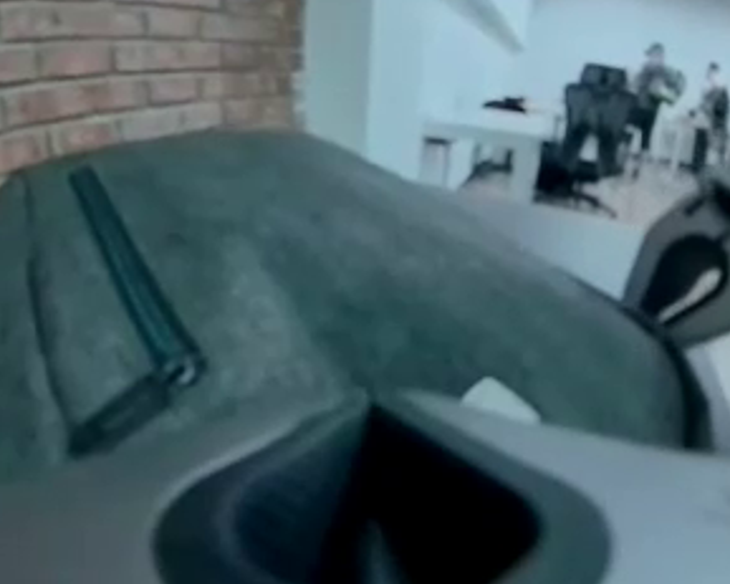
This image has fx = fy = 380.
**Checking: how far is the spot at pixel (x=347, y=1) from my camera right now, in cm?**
74.0

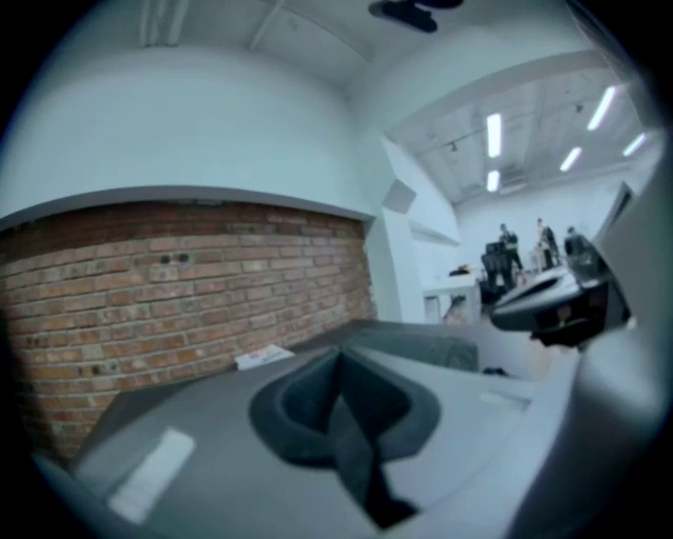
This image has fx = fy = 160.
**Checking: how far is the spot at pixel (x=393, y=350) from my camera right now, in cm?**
26.7

